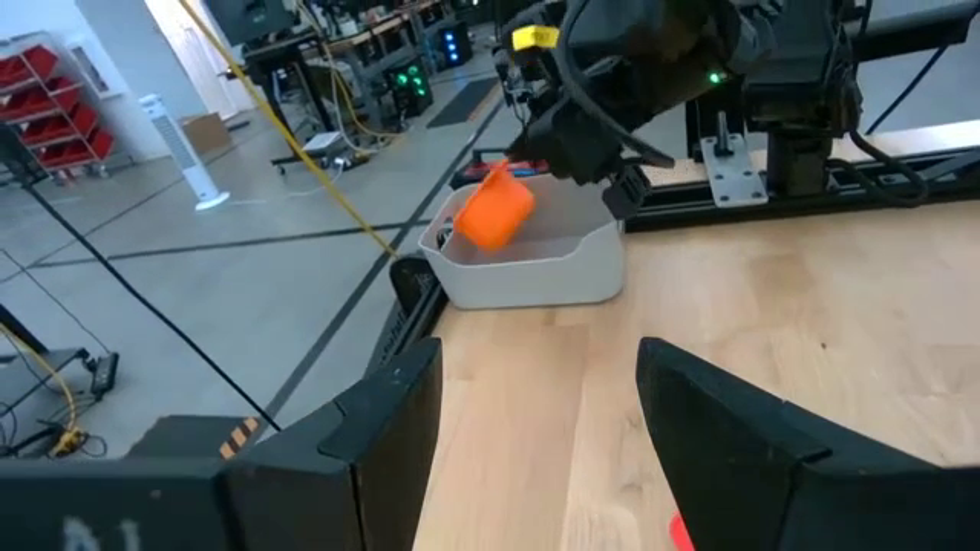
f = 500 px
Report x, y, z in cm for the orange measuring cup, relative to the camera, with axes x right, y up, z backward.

0.0, 6.8, -49.5

